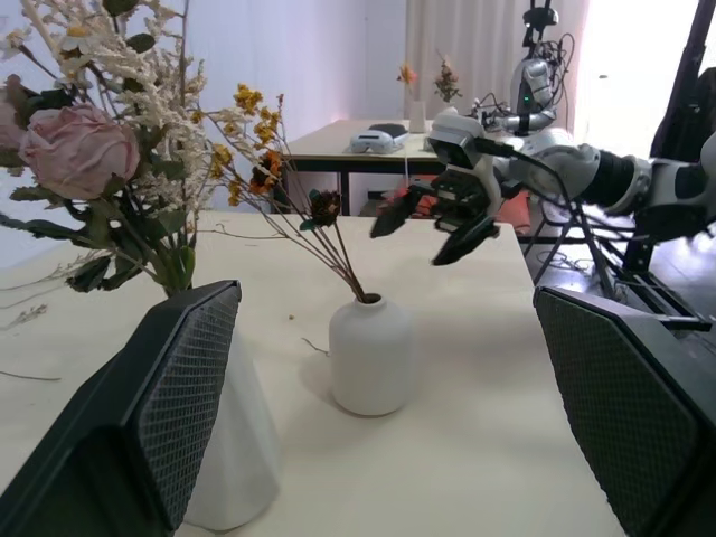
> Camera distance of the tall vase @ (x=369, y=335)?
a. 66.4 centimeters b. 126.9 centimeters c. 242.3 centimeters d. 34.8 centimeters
d
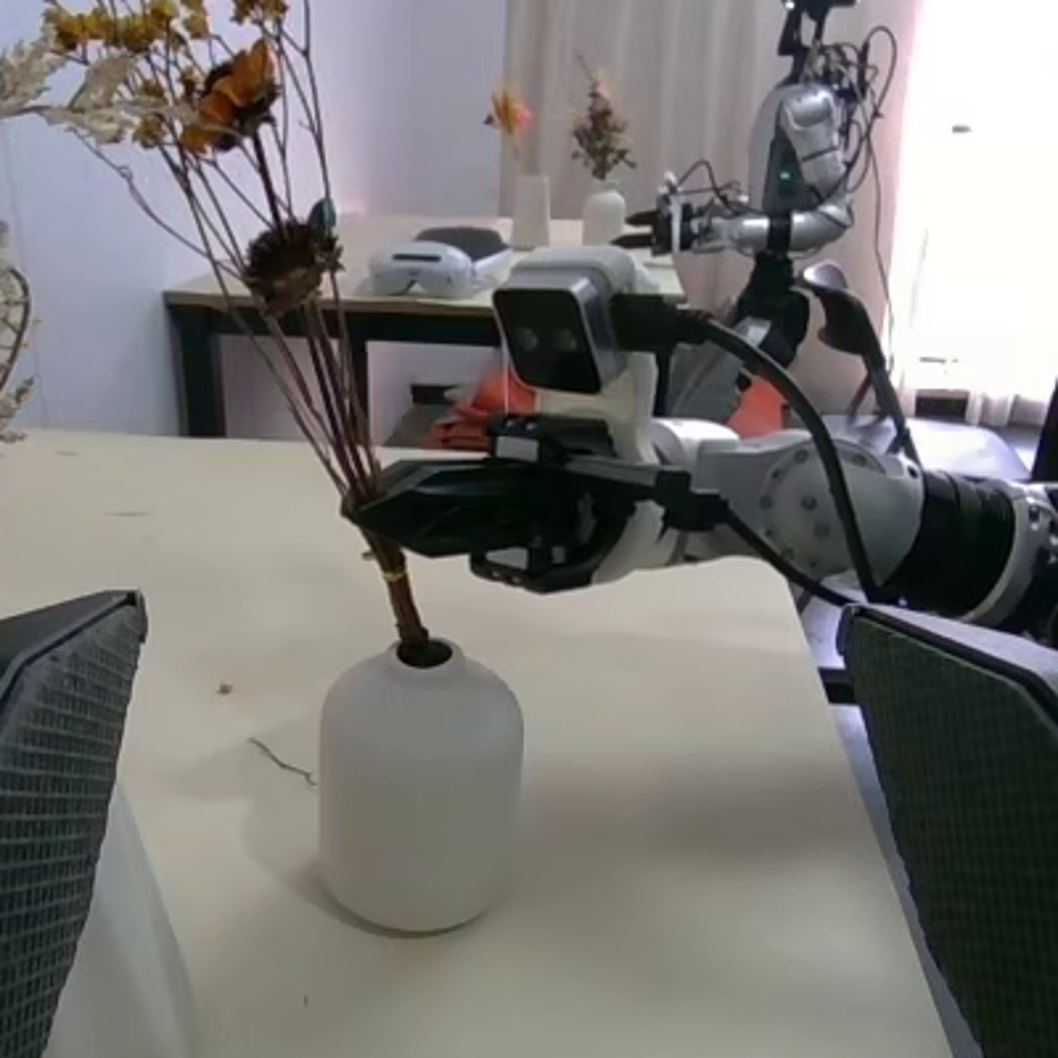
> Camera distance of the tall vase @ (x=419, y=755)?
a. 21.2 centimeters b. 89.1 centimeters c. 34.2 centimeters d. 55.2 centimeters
c
